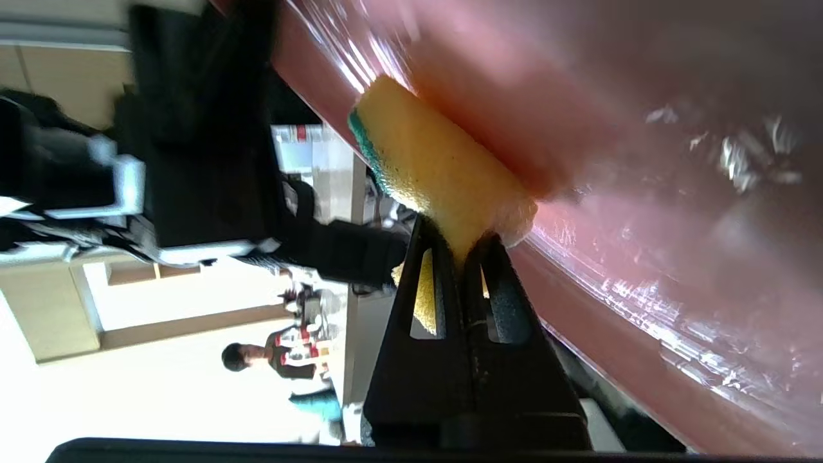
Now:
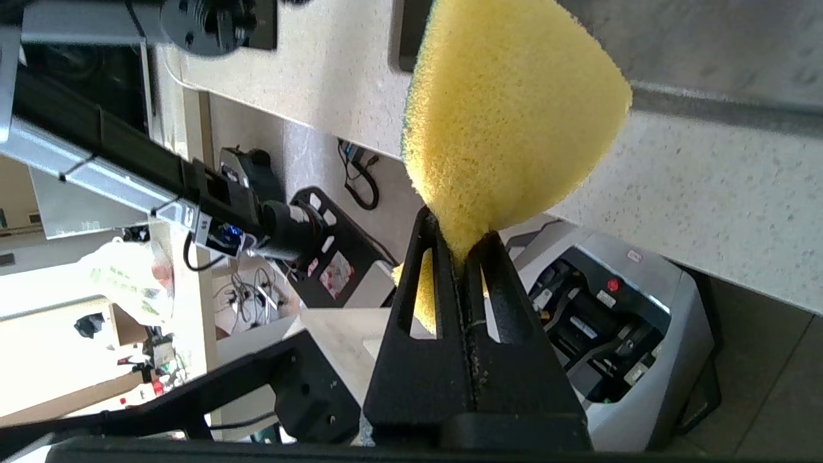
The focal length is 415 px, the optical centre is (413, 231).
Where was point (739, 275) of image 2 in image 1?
out of view
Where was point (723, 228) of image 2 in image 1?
out of view
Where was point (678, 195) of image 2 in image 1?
out of view
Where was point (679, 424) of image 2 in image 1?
out of view
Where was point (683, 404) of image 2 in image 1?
out of view
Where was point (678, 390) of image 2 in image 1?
out of view
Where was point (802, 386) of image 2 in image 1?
out of view
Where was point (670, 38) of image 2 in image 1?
out of view
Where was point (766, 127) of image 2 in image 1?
out of view
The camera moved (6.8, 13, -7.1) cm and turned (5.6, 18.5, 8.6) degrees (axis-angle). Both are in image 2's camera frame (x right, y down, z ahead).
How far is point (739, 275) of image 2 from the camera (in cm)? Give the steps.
In image 1: out of view, so can't triangulate
Depth ≈ 28.8 cm
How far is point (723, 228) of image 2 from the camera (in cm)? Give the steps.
In image 1: out of view, so can't triangulate
Depth ≈ 29.1 cm
